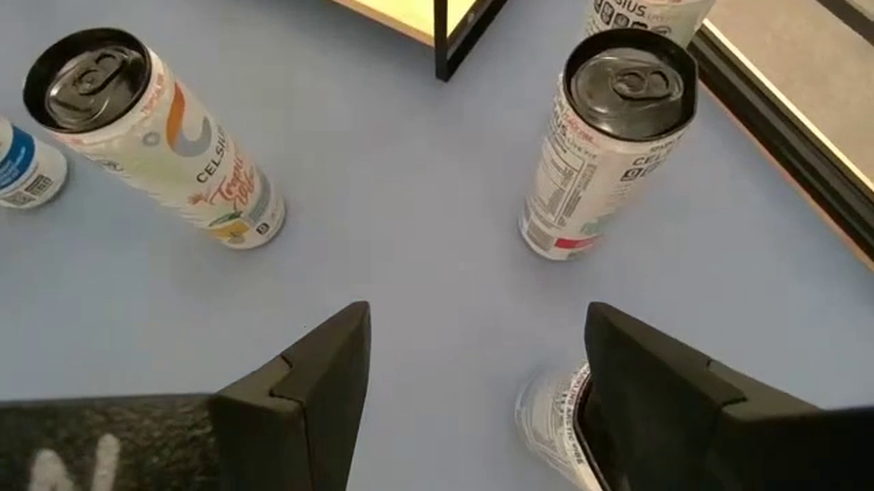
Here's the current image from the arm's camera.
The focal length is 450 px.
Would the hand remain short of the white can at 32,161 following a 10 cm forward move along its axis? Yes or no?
Yes
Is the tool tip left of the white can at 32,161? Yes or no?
No
